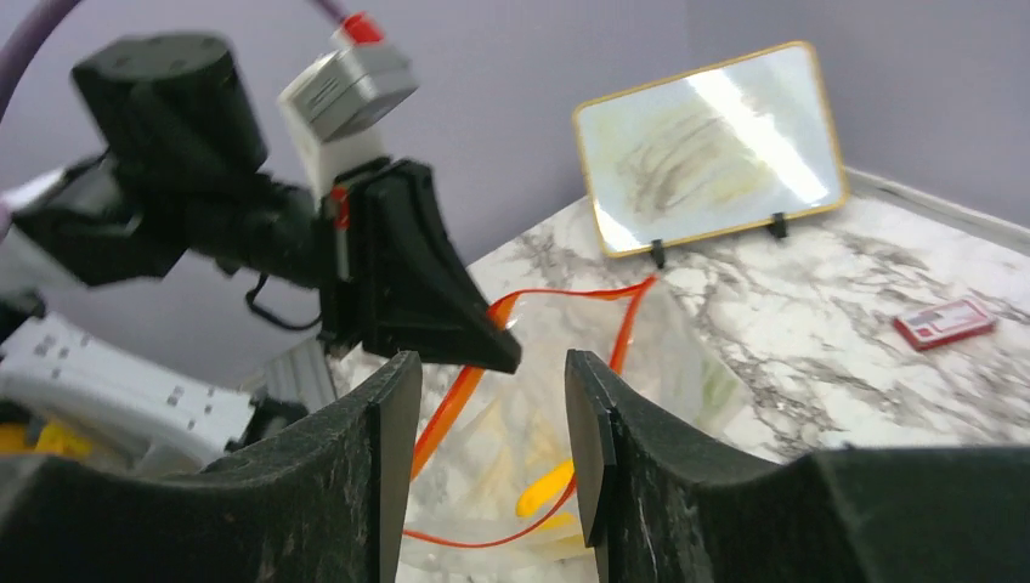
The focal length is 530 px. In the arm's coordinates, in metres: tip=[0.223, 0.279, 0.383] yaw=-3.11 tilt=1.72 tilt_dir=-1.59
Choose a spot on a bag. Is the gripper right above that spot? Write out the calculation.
Bag: pixel (491, 510)
Spot straight below the gripper: below the picture
Error right in the picture ~ -0.135 m
Error up in the picture ~ 0.152 m
Picture right, in the arm's axes = (cos(yaw), sin(yaw)) = (cos(-3.11), sin(-3.11)) = (-1.000, -0.032)
Picture up, in the arm's axes = (-sin(yaw), cos(yaw)) = (0.032, -1.000)
Move = error right * picture right + error up * picture up = -0.135 * (-1.000, -0.032) + 0.152 * (0.032, -1.000) = (0.140, -0.148) m
Goal = tip + move = (0.223, 0.279) + (0.140, -0.148) = (0.363, 0.131) m
Distance to move = sqrt(0.140**2 + (-0.148)**2) = 0.204 m
Lined up (within 0.02 m)? 0.204 >= 0.02, so no
